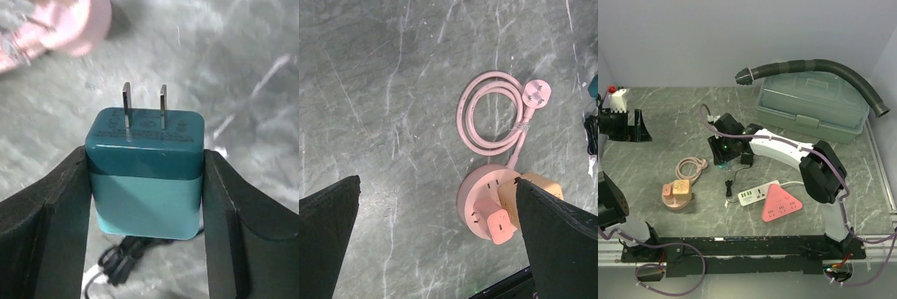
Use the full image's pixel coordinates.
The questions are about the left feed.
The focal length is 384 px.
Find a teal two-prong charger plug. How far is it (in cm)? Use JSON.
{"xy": [144, 180], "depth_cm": 13.1}
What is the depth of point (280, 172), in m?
0.206
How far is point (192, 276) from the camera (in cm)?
24.0
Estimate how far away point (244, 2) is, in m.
0.186
